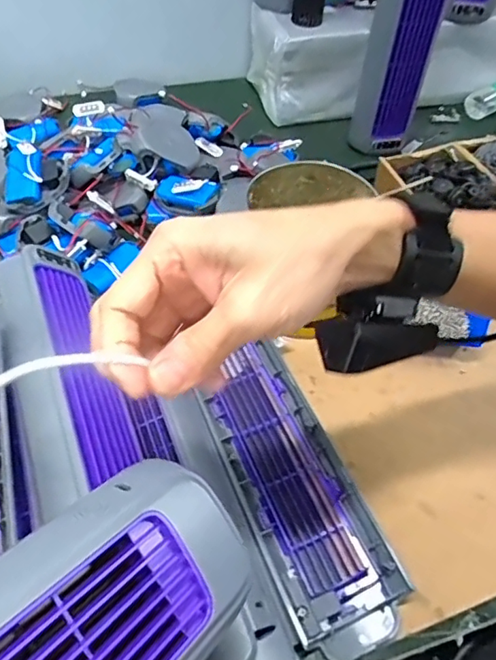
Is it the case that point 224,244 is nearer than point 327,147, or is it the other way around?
point 224,244

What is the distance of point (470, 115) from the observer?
33.47 inches

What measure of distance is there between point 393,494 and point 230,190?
0.379 meters

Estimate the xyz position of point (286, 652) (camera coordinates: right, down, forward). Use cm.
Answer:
(2.5, 20.3, 36.2)

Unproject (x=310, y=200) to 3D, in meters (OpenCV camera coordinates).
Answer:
(0.064, -0.132, 0.543)

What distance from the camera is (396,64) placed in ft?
2.145

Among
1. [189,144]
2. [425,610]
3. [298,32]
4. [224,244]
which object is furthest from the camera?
[298,32]

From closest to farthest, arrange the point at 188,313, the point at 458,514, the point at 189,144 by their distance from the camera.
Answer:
the point at 188,313 → the point at 458,514 → the point at 189,144

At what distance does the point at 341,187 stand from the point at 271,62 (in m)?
0.310

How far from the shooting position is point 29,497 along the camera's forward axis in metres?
0.333

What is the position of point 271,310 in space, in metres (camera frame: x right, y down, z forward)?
(0.010, -0.008, 0.229)

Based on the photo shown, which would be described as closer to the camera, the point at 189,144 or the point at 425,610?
the point at 425,610

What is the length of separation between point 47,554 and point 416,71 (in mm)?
667

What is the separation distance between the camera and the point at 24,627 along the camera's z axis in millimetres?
194

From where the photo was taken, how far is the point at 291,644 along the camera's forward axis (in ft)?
1.190

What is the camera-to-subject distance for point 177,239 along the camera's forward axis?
232 millimetres

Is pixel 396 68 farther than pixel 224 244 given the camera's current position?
Yes

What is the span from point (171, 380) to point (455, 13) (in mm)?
809

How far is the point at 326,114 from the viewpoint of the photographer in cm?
76.6

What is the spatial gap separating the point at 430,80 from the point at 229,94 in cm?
36.1

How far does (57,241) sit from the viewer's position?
1.801ft

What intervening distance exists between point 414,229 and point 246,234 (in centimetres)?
8.7

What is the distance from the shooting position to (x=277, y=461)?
454 mm
